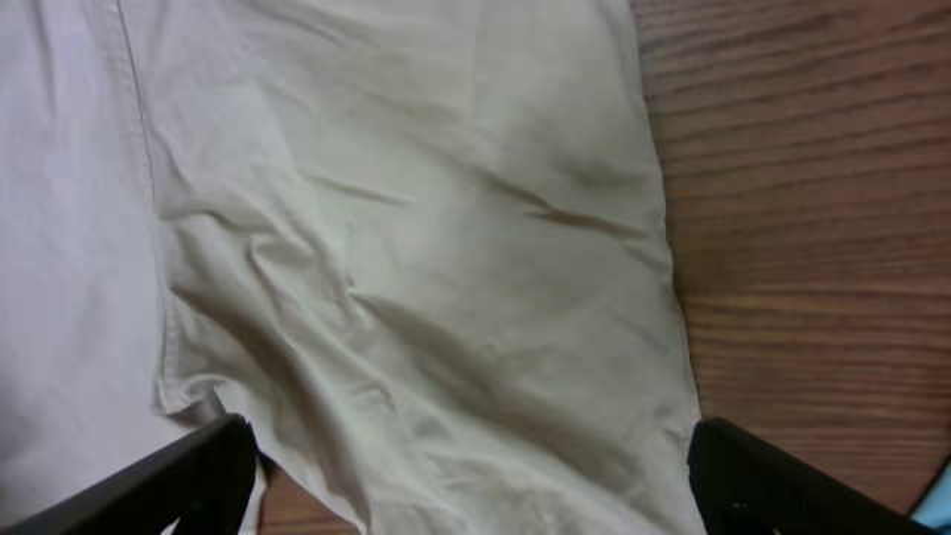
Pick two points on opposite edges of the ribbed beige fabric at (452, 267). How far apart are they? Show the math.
Actual span: about 30.1 cm
Edges: (165, 267), (670, 267)
Apparent span = 670 - 165 = 505 px
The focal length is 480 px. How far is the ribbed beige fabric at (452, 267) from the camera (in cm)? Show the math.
Distance = focal length * actual span / apparent span = 480 * 30.1 / 505 = 28.6 cm
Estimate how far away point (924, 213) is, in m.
0.213
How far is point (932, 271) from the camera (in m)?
0.219
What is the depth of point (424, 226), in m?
0.262
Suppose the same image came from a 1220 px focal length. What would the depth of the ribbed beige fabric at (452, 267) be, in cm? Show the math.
Distance = focal length * actual span / apparent span = 1220 * 30.1 / 505 = 72.7 cm
